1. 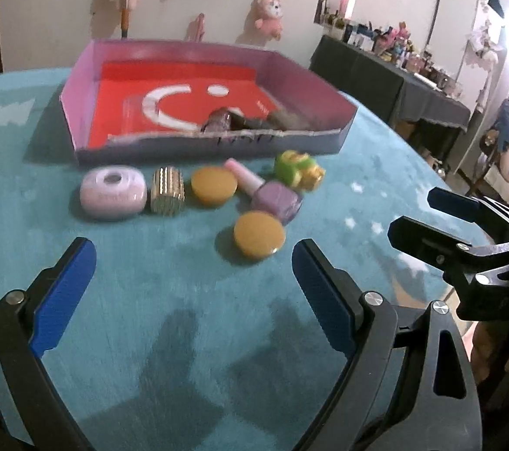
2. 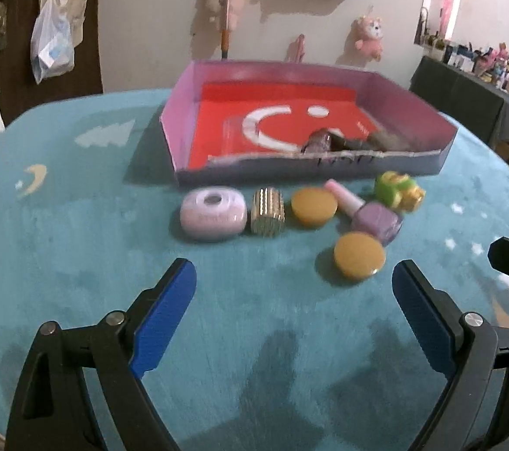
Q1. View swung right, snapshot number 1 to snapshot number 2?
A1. No

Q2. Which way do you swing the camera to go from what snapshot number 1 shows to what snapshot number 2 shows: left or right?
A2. Left

